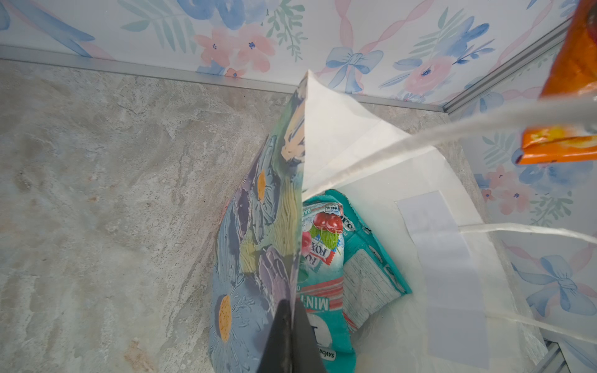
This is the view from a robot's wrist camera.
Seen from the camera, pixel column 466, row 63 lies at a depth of 58.2 centimeters.
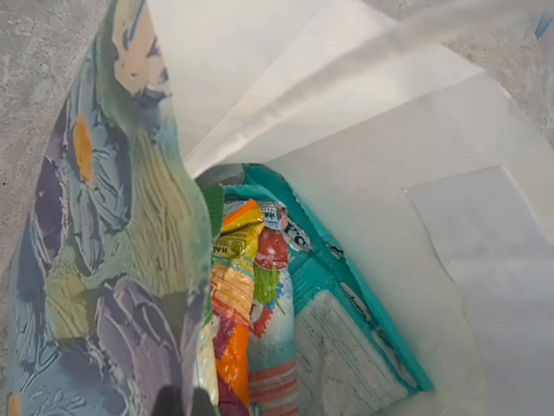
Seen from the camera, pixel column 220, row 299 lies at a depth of 18.9 centimeters.
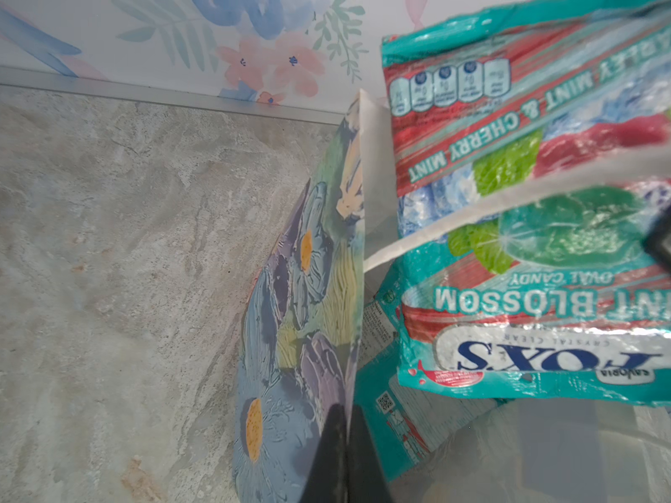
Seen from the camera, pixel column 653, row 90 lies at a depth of 8.3 centimeters.
